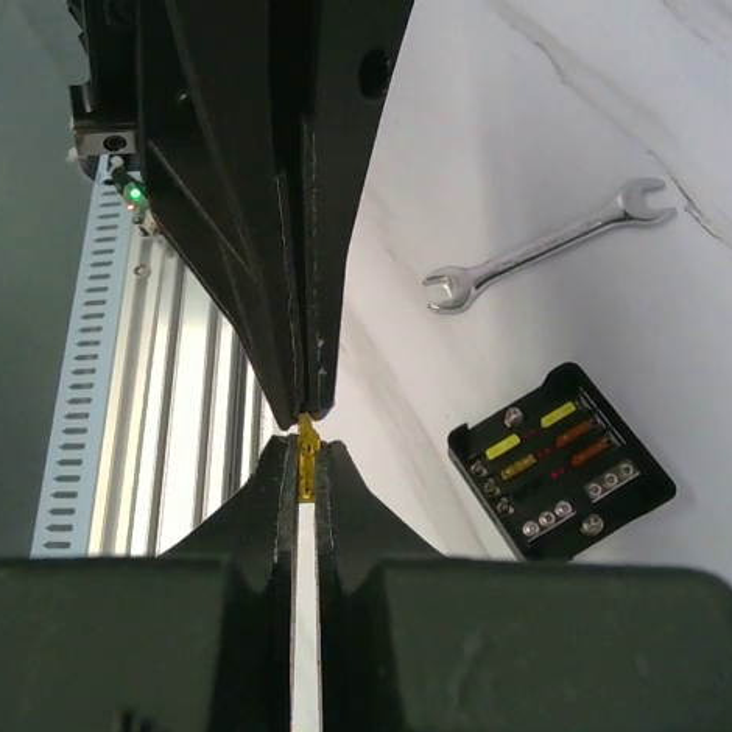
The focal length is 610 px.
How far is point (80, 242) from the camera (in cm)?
48.6
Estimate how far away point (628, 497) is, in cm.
31.7
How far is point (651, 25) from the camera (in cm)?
45.3
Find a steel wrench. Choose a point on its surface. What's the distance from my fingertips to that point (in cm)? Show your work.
Where the fingertips would meet: pixel (295, 452), depth ~ 14.9 cm
Steel wrench: pixel (628, 209), depth ~ 39.6 cm
Ahead = object depth - fingertip depth = 39.6 - 14.9 = 24.7 cm
Right of the fingertips ~ 20.8 cm
Down from the fingertips ~ -12.8 cm
Total distance = sqrt(ahead**2 + right**2 + down**2) = sqrt(24.7**2 + 20.8**2 + (-12.8)**2) = 34.7 cm
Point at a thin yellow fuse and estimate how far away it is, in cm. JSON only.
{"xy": [510, 443], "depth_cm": 33.0}
